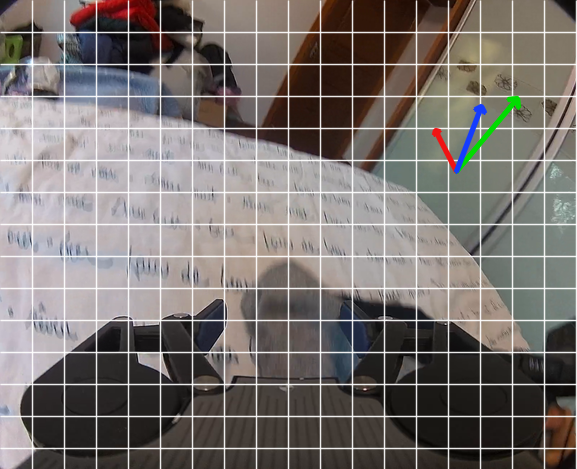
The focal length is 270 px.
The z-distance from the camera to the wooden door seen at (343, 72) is 2.039 metres.
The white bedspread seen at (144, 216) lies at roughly 0.237 metres from the camera.
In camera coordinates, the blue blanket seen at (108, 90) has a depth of 0.508 metres.
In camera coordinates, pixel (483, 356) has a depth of 0.062 metres.
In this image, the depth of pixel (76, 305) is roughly 0.140 metres.
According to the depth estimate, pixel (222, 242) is 0.263 metres from the camera.
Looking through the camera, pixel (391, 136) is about 1.373 metres away.
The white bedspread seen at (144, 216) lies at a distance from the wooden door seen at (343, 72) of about 2.436 metres.
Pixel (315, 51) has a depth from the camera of 1.840 metres.
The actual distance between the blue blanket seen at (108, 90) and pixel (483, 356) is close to 0.815 metres.
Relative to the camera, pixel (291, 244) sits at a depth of 0.309 metres.
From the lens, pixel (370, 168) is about 1.501 metres away.
